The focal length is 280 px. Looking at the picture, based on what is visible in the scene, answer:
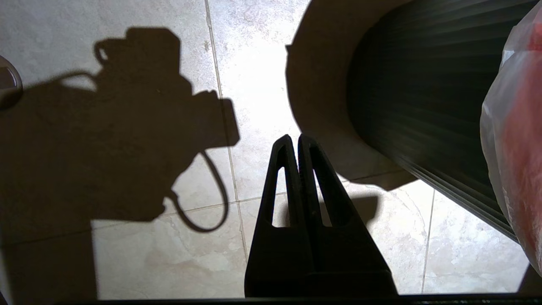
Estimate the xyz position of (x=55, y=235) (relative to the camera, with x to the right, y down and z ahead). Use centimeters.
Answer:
(-27.1, 10.1, 34.5)

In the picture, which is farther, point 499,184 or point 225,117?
point 225,117

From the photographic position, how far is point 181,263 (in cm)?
38.7

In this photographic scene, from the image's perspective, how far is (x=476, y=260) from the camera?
19.19 inches

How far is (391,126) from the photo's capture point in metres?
0.27

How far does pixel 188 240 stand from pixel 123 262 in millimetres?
91

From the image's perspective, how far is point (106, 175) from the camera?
0.34 meters

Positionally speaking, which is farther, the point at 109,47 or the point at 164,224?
the point at 164,224

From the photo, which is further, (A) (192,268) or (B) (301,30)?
(A) (192,268)

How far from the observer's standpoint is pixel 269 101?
345mm

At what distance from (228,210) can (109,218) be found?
0.15m

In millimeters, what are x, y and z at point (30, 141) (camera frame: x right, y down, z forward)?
(-272, -15, 311)

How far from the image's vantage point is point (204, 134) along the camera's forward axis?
1.121ft

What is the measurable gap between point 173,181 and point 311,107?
20.0 centimetres

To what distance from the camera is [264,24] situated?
1.058 feet

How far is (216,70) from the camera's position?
1.069 ft

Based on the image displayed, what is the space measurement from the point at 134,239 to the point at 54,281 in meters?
0.12
